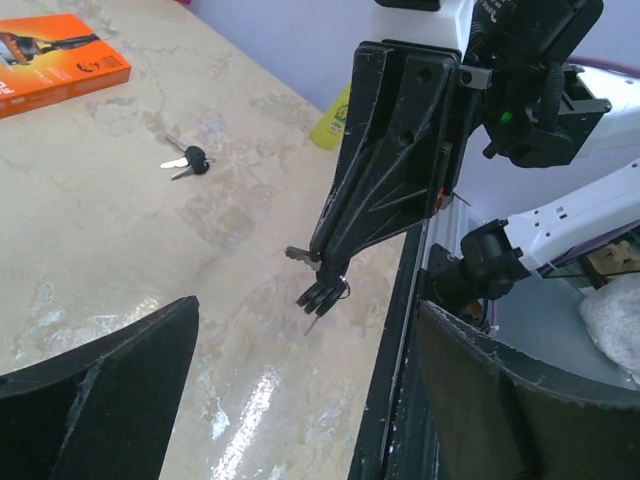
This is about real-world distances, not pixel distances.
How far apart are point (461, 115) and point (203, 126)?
16.42 inches

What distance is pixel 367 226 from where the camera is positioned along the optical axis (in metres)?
0.214

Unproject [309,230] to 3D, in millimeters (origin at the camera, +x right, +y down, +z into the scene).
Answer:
(-23, -18, 541)

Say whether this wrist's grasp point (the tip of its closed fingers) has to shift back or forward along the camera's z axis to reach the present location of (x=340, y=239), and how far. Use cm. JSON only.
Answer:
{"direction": "forward", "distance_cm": 5.8}

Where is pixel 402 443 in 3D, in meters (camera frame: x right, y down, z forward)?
(0.085, 0.223, 0.431)

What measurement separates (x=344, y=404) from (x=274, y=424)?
8.7cm

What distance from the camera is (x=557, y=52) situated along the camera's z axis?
0.254 metres

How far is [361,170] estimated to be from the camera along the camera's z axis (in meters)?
0.214

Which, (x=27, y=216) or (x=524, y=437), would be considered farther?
(x=27, y=216)

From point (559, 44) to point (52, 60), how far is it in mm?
503

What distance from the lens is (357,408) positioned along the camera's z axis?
1.414ft

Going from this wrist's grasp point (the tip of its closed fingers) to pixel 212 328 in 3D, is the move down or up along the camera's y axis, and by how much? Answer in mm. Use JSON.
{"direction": "down", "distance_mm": 62}

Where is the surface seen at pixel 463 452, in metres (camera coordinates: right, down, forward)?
(0.034, 0.053, 0.097)

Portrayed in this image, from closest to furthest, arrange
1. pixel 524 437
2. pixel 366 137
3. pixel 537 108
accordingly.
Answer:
1. pixel 524 437
2. pixel 366 137
3. pixel 537 108

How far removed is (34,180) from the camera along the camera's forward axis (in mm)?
376

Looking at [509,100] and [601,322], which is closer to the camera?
[509,100]

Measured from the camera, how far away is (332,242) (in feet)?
0.684

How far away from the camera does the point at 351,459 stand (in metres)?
0.395

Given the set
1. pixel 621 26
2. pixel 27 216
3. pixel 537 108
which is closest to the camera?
pixel 537 108

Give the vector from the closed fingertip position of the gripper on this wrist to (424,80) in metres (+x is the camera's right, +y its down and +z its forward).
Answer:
(0.059, -0.108, 0.052)

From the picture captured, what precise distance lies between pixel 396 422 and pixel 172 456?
244 mm

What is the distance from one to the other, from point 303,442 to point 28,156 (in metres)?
0.395

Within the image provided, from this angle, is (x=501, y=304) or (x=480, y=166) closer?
(x=501, y=304)

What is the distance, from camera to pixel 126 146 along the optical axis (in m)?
0.455

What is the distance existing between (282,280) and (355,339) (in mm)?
116

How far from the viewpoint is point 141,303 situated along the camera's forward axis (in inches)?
14.50

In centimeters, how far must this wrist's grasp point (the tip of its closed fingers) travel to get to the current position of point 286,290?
32.2
